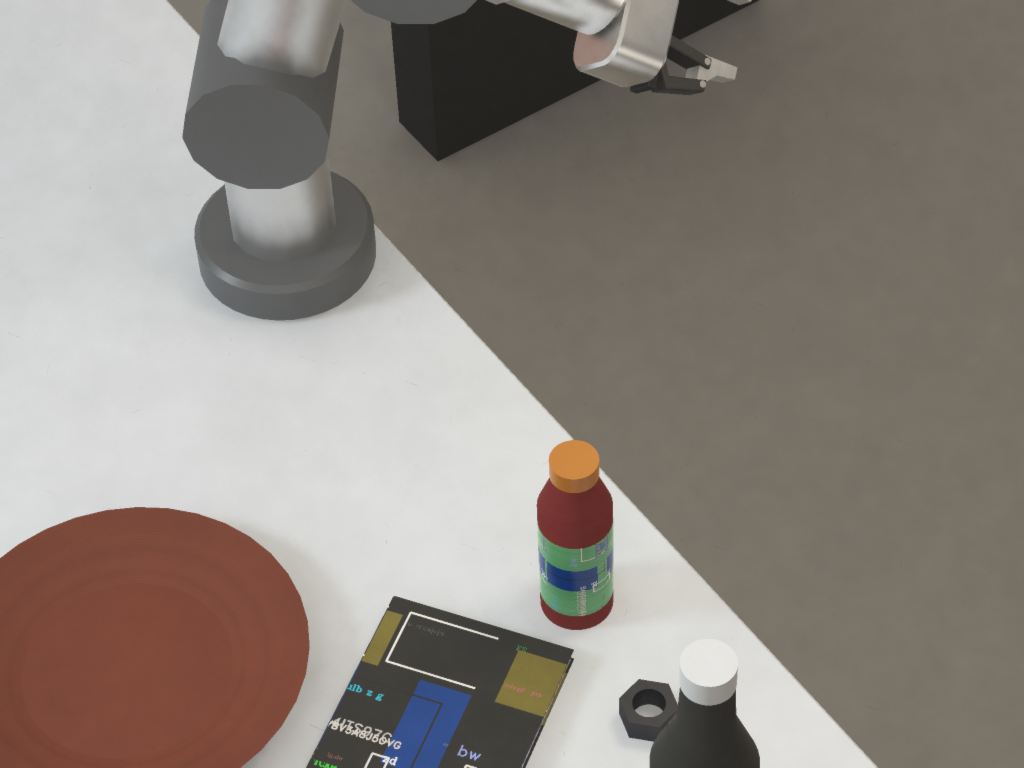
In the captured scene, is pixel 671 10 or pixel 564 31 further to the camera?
pixel 564 31

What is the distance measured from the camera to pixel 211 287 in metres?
1.88

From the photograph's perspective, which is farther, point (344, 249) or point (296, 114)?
point (344, 249)

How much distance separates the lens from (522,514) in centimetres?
175.8

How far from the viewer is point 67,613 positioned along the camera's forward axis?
1.71 metres

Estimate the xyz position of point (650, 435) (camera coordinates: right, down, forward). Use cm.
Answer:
(13.8, 5.1, 270.7)

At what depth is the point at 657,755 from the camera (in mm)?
1459

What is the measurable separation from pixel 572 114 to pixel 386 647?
1.42m

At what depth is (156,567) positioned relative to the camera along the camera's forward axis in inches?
68.07

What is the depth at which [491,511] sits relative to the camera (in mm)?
1760

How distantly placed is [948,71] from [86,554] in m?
1.58

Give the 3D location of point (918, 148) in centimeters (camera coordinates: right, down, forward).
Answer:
(44.3, -25.7, 295.9)

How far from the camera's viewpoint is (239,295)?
186.0cm

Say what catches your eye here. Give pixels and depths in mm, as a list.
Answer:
- bottle [575, 539]: 1626 mm

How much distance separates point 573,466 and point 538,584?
0.14 meters

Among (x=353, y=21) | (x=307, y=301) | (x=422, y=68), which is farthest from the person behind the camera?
(x=353, y=21)

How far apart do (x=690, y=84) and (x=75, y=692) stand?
537 millimetres

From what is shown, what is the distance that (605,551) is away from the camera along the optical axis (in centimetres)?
164.9
